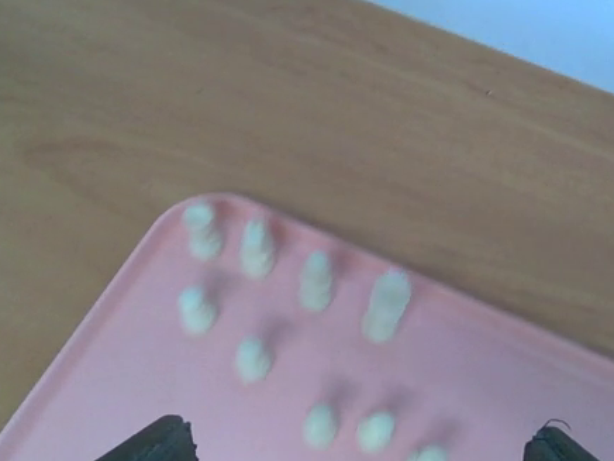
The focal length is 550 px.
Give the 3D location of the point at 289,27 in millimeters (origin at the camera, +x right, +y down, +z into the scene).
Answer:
(-11, -135, 376)

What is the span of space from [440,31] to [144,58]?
0.196m

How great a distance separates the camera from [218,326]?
0.883 ft

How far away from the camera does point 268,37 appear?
0.371 meters

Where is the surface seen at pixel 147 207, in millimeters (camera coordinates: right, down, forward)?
(-85, -12, 305)

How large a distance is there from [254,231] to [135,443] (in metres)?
0.208

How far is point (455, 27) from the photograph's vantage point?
0.375 meters

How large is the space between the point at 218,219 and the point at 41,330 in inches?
3.89

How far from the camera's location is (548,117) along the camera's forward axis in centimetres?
34.3

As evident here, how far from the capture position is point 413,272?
28.8cm

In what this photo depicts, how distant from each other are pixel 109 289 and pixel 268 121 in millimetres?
135

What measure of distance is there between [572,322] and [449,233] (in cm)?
8.0

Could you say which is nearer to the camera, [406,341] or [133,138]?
[406,341]

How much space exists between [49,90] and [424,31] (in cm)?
24.1

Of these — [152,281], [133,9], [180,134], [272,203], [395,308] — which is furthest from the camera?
[133,9]

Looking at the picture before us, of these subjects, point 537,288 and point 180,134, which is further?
point 180,134

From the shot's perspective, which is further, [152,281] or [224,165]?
[224,165]

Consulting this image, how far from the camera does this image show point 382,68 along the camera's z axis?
36.0 centimetres

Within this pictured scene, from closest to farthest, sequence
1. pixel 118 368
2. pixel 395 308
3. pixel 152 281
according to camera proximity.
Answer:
pixel 395 308
pixel 118 368
pixel 152 281

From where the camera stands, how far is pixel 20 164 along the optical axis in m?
0.317

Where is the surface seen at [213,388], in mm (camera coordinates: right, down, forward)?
(-43, 73, 254)

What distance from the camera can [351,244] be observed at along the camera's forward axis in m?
0.296

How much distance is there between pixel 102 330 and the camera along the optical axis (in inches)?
10.45
